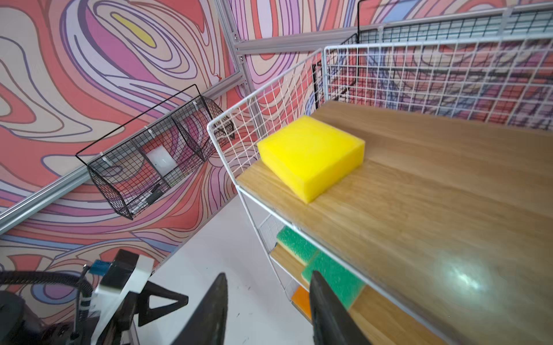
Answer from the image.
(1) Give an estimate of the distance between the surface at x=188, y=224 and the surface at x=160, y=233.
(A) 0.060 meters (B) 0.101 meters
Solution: (B) 0.101 meters
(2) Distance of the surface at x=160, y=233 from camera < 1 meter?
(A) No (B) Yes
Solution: (B) Yes
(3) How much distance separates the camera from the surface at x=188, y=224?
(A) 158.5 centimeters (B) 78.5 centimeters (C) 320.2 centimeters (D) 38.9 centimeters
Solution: (B) 78.5 centimeters
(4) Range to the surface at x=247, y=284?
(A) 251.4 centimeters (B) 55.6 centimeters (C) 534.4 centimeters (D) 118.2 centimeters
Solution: (B) 55.6 centimeters
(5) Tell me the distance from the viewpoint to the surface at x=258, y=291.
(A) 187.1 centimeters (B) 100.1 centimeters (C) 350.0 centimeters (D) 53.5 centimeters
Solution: (D) 53.5 centimeters
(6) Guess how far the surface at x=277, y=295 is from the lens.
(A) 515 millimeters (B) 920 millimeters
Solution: (A) 515 millimeters
